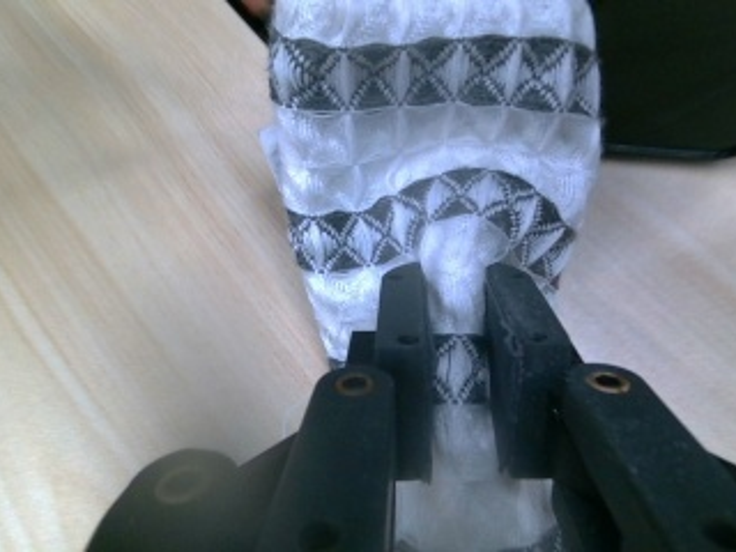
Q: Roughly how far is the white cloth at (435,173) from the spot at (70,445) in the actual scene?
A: 11.2 cm
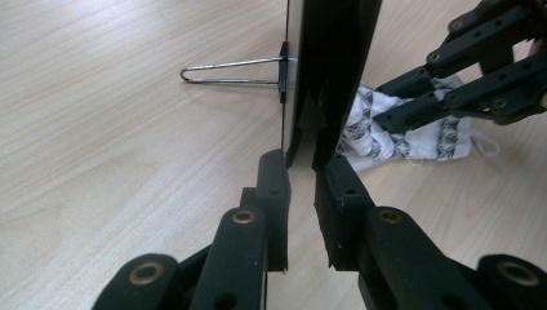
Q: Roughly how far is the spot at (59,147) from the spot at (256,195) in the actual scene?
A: 14.9 cm
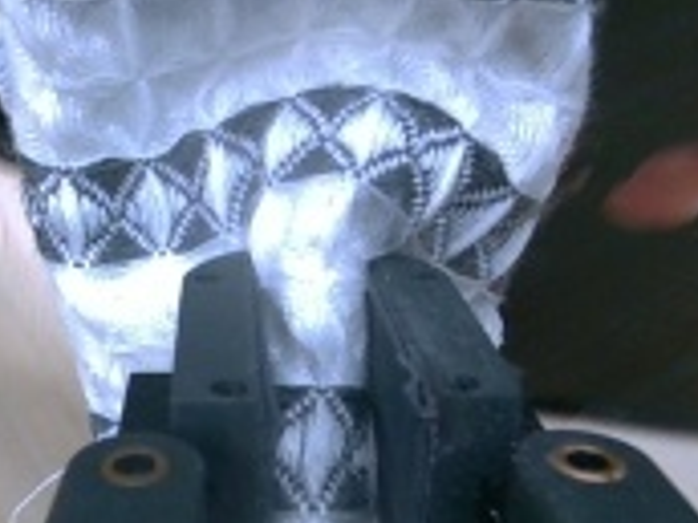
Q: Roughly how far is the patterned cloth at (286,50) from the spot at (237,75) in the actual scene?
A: 0.6 cm
